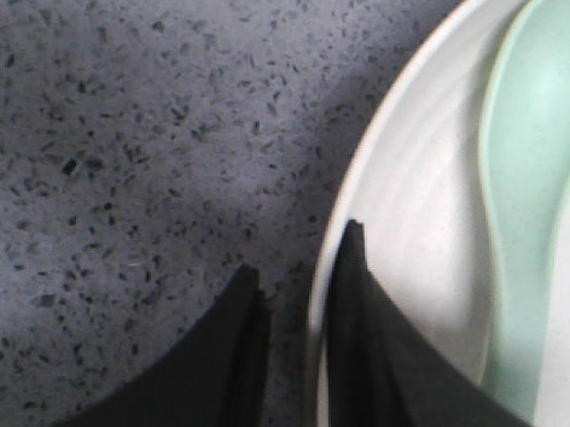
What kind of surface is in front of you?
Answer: It is a dark grey surface with black speckles.
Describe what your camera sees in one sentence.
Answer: A white, round-rimmed dish with a pale green object in it is partly in view at the right, on a dark speckled surface, with blurry dark gripper fingers at the bottom.
Tell me how far into the scene the point at (531, 413) sits, measured from the camera. Answer in a sentence.
Answer: The point at (531, 413) sits 147 mm from the camera.
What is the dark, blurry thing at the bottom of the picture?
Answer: Your gripper's fingers
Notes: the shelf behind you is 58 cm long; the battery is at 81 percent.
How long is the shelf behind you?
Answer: 58 cm
Please verify whether the lens is less than 400 mm from the pale blue-green spoon at (540, 180).
Answer: Yes.
